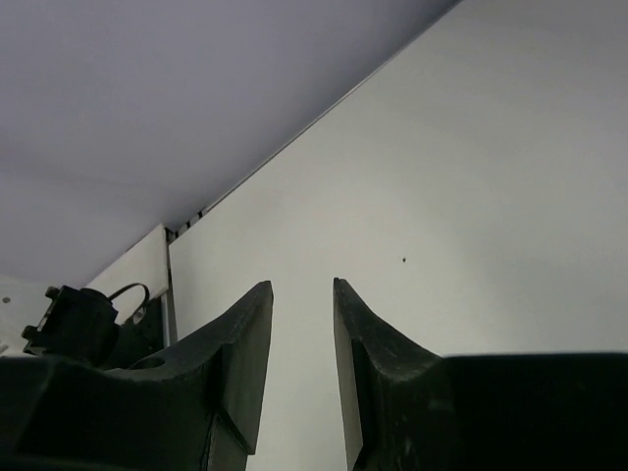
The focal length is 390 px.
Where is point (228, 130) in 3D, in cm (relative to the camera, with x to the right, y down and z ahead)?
(-15.1, -18.5, 66.8)

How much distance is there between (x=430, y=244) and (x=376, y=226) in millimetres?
72

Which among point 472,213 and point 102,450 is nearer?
point 102,450

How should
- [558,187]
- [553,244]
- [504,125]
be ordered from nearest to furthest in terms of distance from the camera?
1. [553,244]
2. [558,187]
3. [504,125]

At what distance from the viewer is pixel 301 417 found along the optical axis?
35.0 cm

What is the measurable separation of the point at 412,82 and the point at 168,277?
46.9 centimetres

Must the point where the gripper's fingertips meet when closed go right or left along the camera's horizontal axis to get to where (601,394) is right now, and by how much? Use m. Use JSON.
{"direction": "right", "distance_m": 0.028}

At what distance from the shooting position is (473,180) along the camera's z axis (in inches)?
15.56

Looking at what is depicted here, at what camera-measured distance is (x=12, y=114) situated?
0.560 meters

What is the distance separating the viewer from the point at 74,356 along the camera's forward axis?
1.354 feet

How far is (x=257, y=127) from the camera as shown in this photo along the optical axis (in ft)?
2.228

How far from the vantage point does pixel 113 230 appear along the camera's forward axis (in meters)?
0.715

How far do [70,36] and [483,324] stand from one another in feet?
2.049

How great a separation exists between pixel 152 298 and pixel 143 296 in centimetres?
2.7

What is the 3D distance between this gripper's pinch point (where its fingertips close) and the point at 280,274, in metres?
0.329

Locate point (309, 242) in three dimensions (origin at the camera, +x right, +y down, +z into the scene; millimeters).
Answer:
(-8, 5, 478)

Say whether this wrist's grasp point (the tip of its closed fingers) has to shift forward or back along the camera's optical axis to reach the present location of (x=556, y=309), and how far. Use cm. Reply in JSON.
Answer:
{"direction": "forward", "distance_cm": 13.6}

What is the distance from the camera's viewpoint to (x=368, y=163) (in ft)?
1.645

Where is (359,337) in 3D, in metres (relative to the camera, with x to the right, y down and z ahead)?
(0.010, 0.023, 0.089)

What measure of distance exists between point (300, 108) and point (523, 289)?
0.500 meters

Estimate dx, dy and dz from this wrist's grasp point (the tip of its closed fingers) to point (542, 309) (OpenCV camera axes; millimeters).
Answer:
(176, 35, 141)

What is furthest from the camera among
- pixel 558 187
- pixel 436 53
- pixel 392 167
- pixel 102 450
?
pixel 436 53

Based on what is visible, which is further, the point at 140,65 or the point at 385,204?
the point at 140,65

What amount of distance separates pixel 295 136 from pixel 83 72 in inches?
12.91

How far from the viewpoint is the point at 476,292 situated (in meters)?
0.326

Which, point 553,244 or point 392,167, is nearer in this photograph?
point 553,244

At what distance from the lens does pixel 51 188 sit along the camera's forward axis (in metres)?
0.639
